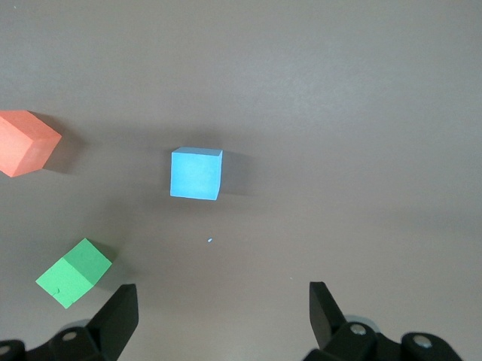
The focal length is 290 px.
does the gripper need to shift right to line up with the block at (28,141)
Nope
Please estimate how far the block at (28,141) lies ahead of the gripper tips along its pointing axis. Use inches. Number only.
8.4
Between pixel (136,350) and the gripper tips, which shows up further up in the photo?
The gripper tips
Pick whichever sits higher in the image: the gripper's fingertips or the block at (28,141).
The block at (28,141)
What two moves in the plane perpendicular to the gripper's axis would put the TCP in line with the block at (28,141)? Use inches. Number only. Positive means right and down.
-10.1, -3.4
